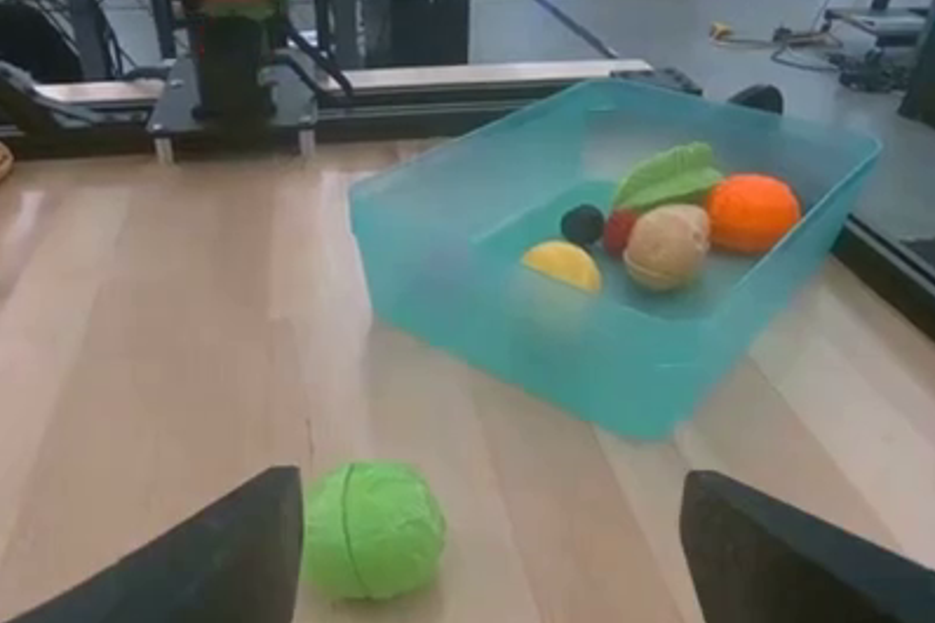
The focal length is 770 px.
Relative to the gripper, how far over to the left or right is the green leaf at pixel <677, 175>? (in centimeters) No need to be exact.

14 cm right

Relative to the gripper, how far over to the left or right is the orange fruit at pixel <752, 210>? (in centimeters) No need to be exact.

17 cm right

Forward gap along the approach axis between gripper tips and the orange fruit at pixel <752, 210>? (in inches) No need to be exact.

14 in

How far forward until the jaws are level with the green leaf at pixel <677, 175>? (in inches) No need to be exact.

15 in

